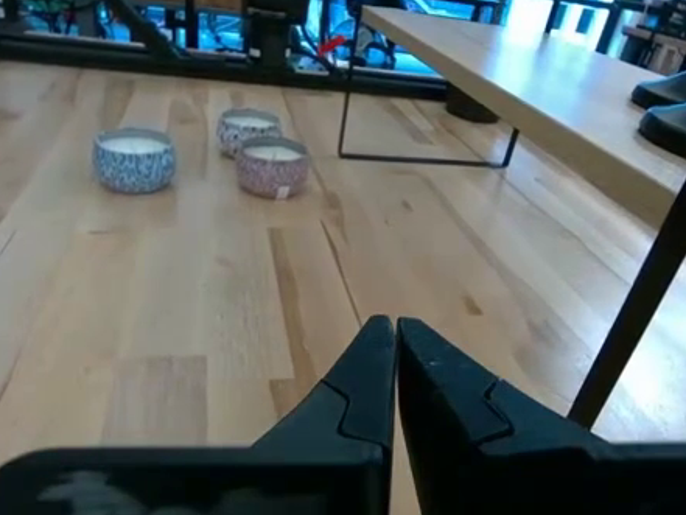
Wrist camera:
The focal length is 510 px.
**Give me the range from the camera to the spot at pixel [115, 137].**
Around 0.403 meters.

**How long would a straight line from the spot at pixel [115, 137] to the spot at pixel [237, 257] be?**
Around 0.154 meters.

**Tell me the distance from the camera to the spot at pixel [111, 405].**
Around 0.229 meters.

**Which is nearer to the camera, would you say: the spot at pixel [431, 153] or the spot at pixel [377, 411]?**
The spot at pixel [377, 411].

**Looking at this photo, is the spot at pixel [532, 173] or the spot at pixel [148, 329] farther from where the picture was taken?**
The spot at pixel [532, 173].

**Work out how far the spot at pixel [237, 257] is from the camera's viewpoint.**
Around 0.345 meters.

